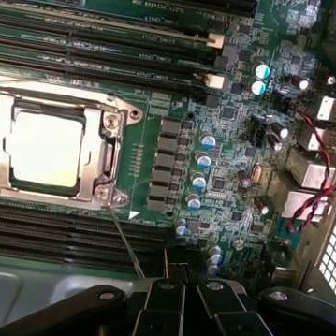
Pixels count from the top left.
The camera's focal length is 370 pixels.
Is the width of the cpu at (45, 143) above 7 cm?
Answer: no
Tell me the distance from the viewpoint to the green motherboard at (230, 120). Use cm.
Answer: 22 cm
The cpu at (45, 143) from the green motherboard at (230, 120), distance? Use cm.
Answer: 11 cm
